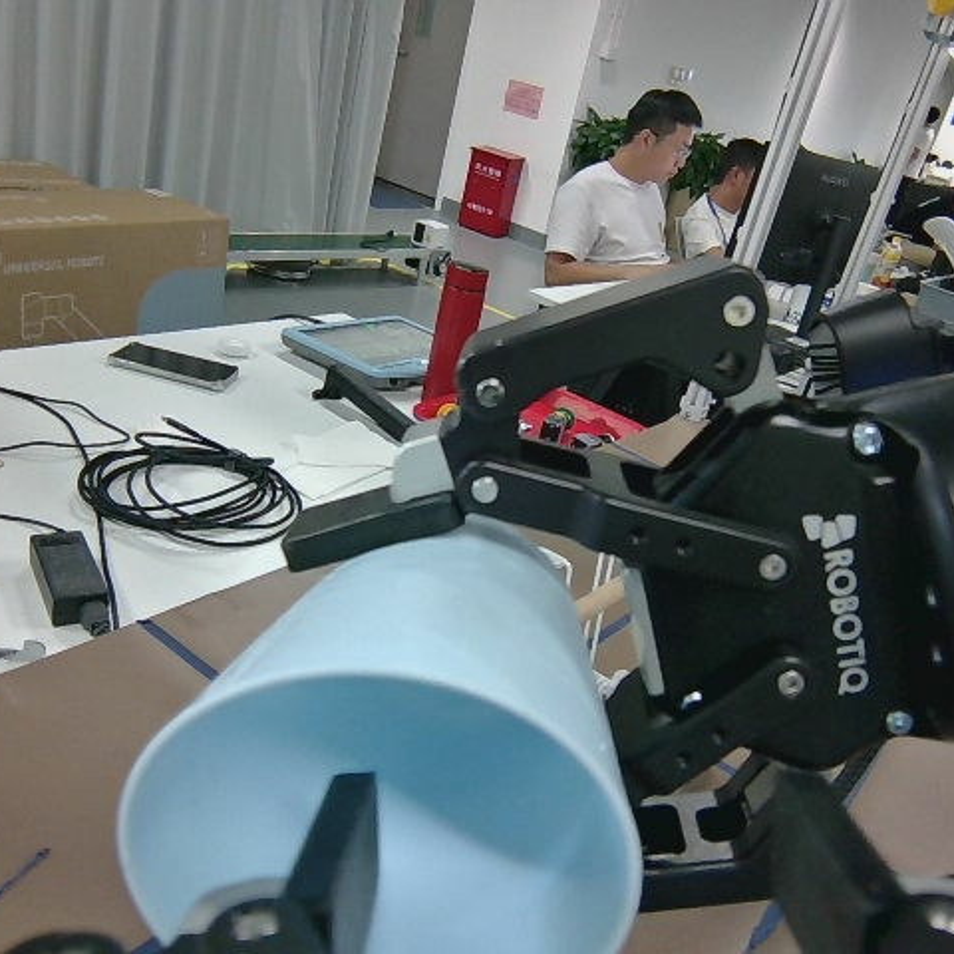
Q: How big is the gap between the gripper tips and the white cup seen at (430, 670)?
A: Around 53 mm, I'd say.
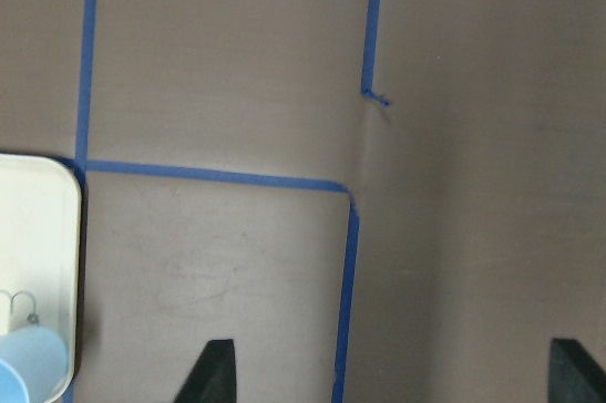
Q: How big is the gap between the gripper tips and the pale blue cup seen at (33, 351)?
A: Around 377 mm, I'd say.
